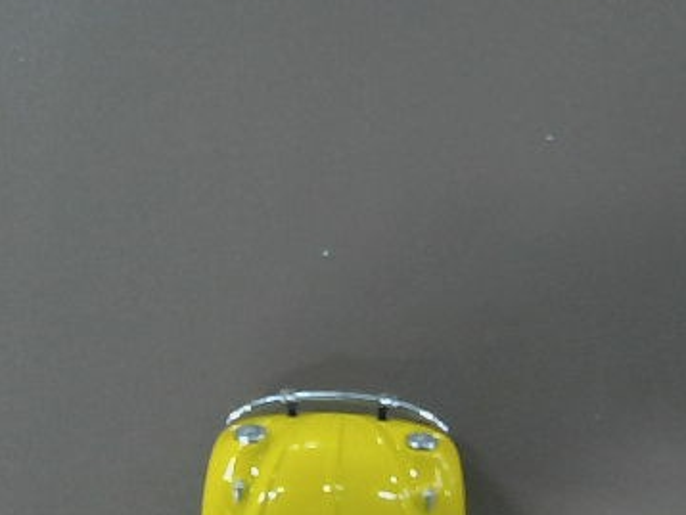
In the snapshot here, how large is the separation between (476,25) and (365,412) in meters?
0.088

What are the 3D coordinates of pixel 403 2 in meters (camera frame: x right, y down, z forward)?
(0.013, -0.057, 0.199)

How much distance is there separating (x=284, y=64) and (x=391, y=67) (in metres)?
0.024

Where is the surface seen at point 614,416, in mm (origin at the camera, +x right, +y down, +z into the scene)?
(55, 33, 182)

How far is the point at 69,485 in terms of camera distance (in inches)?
7.13

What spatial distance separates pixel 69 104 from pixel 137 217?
30 millimetres

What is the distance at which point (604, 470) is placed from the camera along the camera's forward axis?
0.180 m

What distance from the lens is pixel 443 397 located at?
0.183 metres

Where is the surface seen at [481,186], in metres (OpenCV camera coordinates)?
(0.030, -0.015, 0.191)

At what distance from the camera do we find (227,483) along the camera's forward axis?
160mm

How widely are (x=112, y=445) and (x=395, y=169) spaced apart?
0.083 m

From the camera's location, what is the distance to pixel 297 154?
19.3 cm

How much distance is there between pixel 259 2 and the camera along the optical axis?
0.199 meters

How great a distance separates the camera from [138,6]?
0.199 metres

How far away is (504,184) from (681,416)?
0.060m

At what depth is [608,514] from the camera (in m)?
0.179

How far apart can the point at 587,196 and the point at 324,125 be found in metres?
0.058

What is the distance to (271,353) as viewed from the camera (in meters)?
0.185
